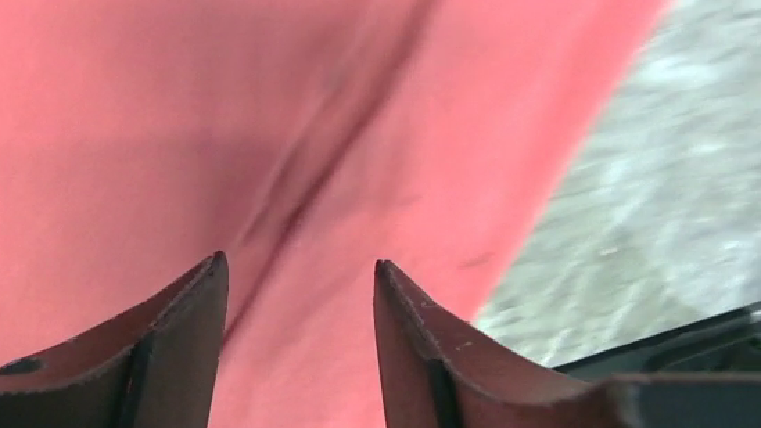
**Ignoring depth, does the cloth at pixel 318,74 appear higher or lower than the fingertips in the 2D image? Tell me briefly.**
The cloth at pixel 318,74 is higher in the 2D image.

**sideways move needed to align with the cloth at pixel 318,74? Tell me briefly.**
Close to 4 mm right.

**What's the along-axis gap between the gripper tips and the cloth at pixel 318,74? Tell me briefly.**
The cloth at pixel 318,74 is 75 mm ahead.

